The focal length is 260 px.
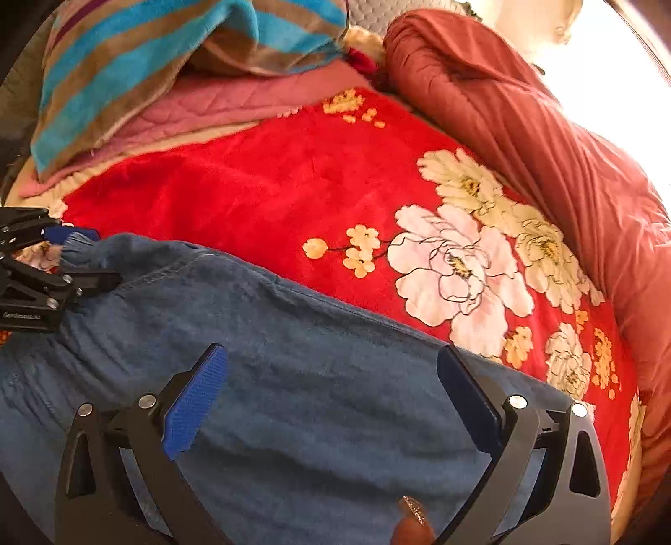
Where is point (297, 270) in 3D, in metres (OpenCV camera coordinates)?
(-0.024, -0.004, 0.177)

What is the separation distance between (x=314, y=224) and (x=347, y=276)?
0.169ft

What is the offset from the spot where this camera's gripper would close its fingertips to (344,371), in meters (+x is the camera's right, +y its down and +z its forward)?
(0.005, 0.017, 0.008)

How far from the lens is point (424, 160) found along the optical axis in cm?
29.8

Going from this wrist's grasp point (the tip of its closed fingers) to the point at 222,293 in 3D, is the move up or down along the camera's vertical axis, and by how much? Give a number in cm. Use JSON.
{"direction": "up", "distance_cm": 2.7}

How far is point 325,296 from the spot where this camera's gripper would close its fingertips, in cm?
4.1

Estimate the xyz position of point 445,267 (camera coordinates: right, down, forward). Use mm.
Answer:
(95, -8, 204)

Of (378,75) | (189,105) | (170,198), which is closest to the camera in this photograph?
(170,198)

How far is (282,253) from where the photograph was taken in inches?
7.15

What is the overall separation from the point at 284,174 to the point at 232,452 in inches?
8.98

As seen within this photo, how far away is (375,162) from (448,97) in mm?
274

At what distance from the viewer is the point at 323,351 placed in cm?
14.3

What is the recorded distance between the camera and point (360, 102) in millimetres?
353

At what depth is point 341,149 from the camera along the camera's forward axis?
275 millimetres

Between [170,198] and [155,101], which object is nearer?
[170,198]

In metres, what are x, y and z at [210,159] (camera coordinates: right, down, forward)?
(-0.121, -0.116, 0.216)

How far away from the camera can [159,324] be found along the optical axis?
0.120m

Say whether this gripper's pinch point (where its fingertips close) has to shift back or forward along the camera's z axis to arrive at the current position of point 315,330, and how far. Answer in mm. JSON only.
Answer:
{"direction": "forward", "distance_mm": 20}

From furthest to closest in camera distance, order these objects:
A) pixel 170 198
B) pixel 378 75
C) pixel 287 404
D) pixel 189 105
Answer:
pixel 378 75
pixel 189 105
pixel 170 198
pixel 287 404

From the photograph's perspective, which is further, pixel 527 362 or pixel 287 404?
pixel 527 362

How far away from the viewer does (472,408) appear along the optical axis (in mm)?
73

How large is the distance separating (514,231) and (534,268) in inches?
2.12

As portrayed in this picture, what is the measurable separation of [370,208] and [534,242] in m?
0.231

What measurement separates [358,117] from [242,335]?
1.150ft

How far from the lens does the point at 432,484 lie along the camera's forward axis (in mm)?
103

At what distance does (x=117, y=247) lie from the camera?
0.128 metres
